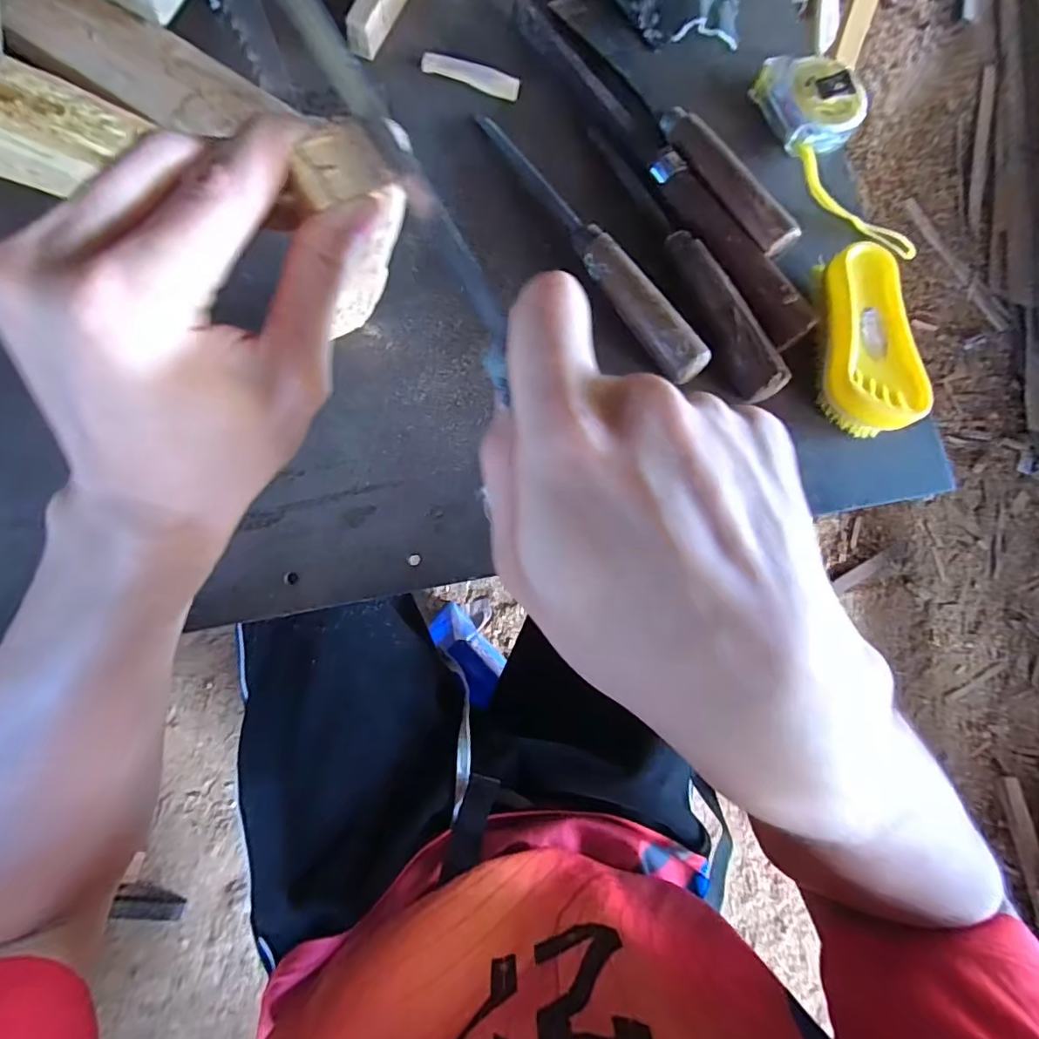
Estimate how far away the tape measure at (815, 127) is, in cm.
38.9
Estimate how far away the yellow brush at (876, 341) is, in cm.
34.8
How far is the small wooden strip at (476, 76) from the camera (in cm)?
37.5
